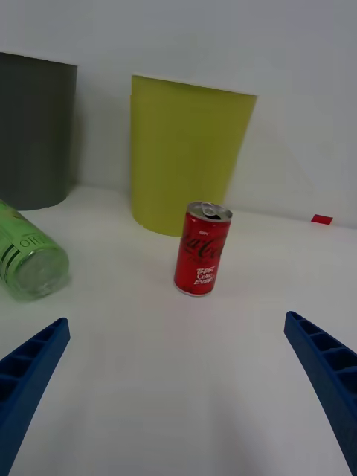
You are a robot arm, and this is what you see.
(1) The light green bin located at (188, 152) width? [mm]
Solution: 169
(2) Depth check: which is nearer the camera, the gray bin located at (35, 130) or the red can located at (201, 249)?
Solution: red can
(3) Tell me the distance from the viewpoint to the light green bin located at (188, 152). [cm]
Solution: 41.4
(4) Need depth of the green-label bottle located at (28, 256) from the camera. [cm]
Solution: 27.7
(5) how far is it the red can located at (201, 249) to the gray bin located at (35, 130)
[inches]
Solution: 12.3
